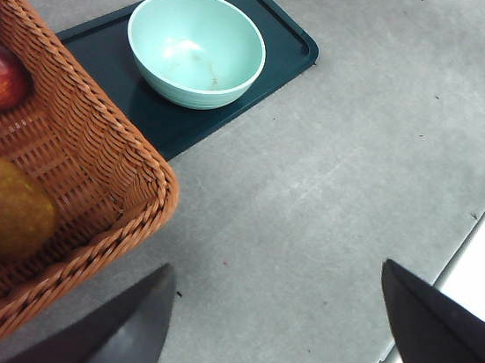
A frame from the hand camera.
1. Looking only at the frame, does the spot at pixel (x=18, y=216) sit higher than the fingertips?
Yes.
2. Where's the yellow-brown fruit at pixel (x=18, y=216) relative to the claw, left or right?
Left, judging by the image.
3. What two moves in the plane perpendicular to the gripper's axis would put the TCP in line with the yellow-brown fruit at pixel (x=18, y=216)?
Move 16.7 centimetres left and 4.2 centimetres down.
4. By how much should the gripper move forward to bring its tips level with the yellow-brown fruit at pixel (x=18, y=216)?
Approx. 12.5 centimetres.
